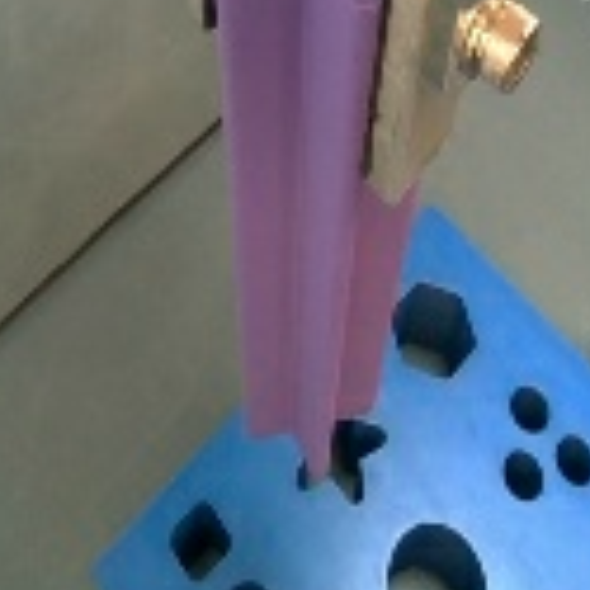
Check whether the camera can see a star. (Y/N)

Y

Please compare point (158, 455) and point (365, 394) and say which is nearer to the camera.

point (365, 394)

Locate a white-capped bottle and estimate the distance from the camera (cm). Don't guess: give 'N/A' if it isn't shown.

N/A

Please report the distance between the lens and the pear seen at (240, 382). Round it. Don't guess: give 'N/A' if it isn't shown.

N/A

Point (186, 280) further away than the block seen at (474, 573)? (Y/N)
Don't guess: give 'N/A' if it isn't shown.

Y

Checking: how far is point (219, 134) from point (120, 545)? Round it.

23 cm

